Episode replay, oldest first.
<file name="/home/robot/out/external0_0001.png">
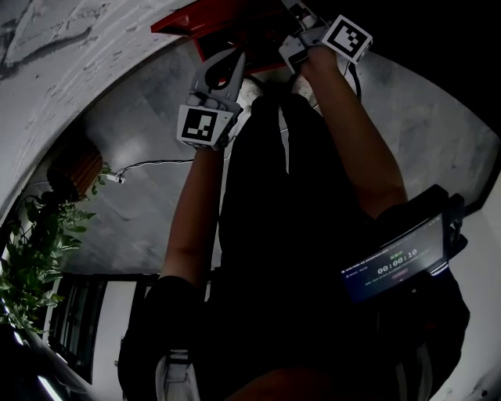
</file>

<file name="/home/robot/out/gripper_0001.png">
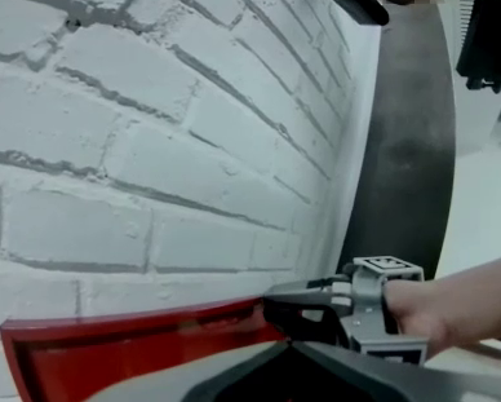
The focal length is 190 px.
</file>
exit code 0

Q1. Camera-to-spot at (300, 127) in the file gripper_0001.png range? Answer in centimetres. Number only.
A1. 29.7

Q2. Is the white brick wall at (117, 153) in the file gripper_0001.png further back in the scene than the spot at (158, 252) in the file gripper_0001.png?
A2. no

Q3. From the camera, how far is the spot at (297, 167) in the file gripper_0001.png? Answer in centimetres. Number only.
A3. 30.2

